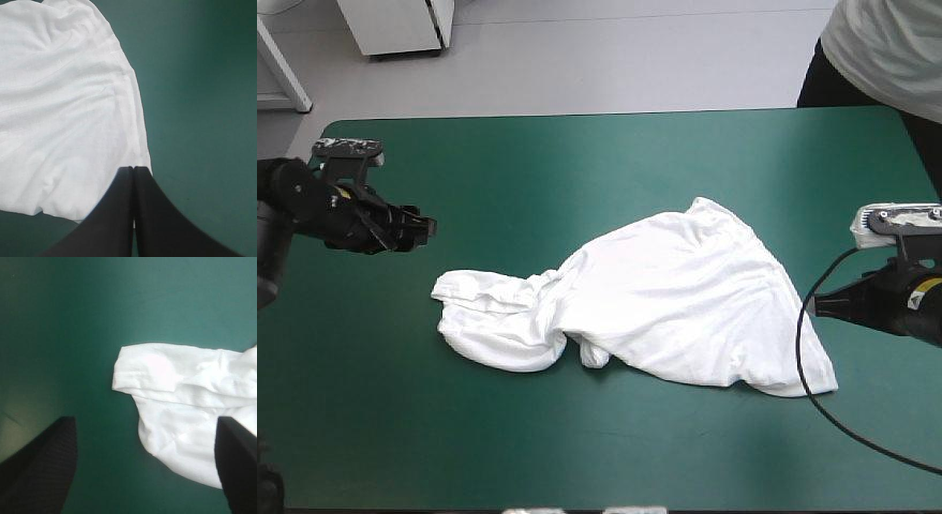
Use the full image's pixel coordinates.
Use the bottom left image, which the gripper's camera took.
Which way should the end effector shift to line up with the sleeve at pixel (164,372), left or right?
right
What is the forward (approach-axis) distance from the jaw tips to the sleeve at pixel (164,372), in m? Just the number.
0.203
